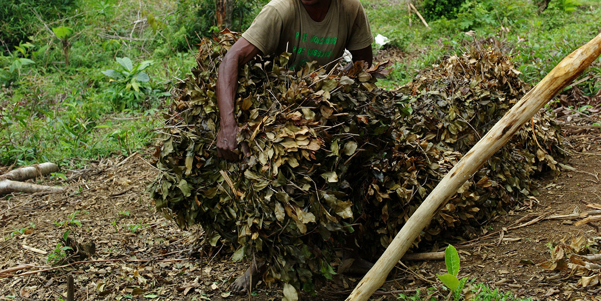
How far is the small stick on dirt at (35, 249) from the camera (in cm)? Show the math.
Opposite edges: (21, 246), (47, 253)
Physical size ≈ 21.1 cm
Apparent size = √((47 - 21)² + (253 - 246)²) = 27 px
Focal length ≈ 480 px
Distance = focal length · physical size / apparent size = 480 · 21.1 / 27 = 375.1 cm
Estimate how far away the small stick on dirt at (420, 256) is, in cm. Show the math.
Opposite edges: (402, 257), (444, 255)
Physical size ≈ 31.3 cm
Apparent size = √((444 - 402)² + (257 - 255)²) = 42 px
Distance = focal length · physical size / apparent size = 480 · 31.3 / 42 = 357.7 cm
